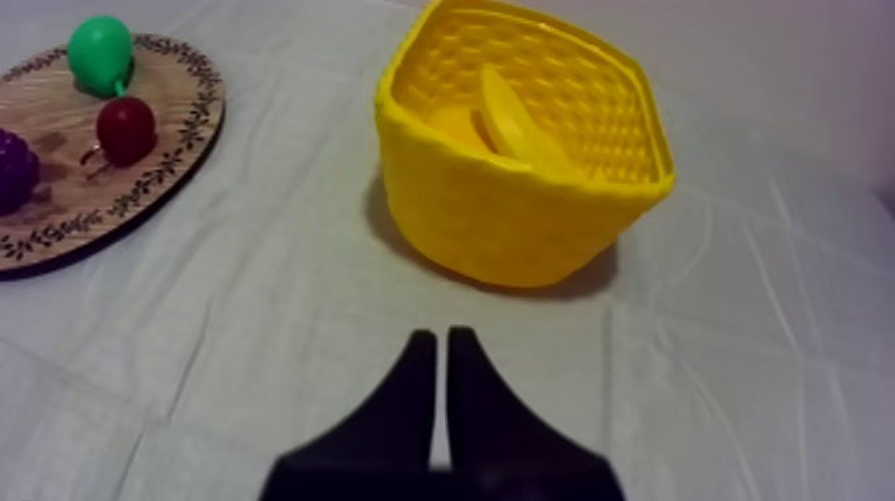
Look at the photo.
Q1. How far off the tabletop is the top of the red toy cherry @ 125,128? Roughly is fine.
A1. 4 cm.

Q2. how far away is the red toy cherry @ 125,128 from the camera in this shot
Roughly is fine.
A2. 30 cm.

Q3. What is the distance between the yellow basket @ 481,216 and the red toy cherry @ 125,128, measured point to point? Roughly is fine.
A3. 26 cm.

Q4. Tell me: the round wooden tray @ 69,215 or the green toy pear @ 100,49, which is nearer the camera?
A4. The round wooden tray.

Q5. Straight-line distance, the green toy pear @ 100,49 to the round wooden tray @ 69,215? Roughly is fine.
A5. 17 cm.

